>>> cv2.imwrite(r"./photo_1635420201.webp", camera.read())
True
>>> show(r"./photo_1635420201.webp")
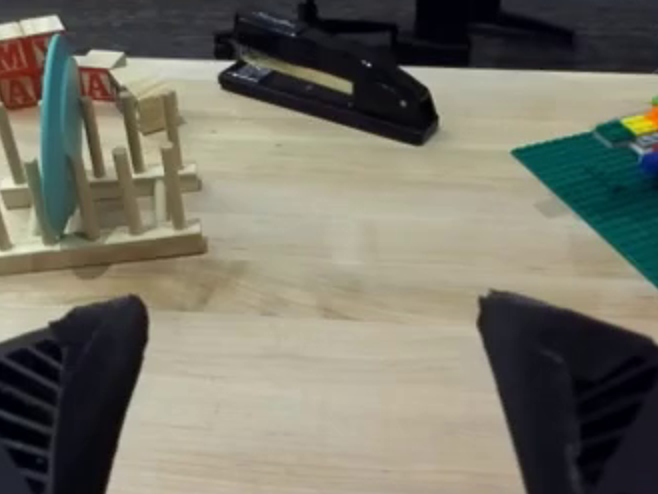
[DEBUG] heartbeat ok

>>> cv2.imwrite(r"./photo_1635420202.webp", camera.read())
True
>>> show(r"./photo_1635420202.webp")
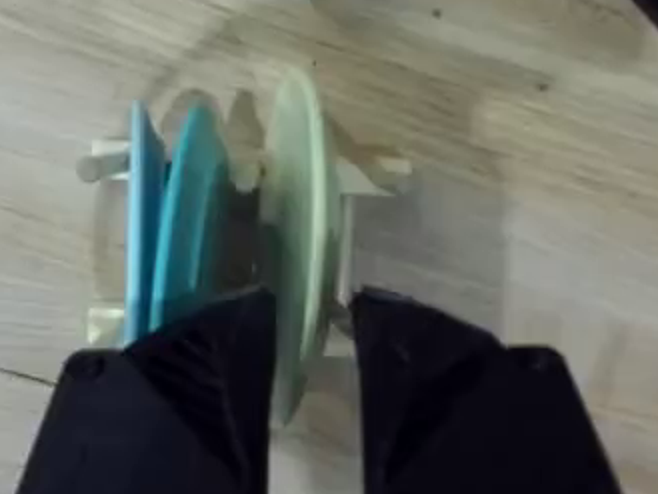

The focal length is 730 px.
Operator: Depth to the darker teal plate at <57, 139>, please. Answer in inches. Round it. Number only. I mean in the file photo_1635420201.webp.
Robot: 15
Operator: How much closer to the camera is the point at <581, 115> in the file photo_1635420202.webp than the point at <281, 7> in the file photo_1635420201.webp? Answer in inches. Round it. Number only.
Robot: 106
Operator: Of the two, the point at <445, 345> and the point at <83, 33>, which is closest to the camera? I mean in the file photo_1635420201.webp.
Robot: point at <445, 345>
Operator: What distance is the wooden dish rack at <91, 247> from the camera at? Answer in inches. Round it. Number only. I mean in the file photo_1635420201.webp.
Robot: 17
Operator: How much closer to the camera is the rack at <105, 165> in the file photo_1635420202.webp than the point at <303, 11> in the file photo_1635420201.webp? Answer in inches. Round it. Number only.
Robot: 99
